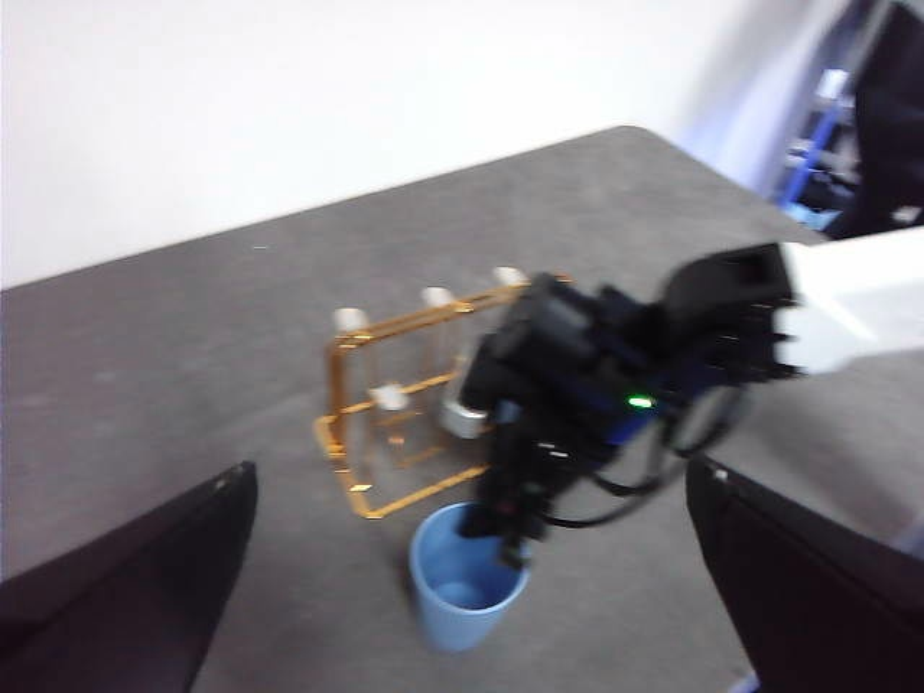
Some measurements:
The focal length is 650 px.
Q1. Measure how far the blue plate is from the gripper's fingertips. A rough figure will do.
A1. Not in the image.

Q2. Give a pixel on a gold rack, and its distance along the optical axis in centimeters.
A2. (340, 391), 55 cm

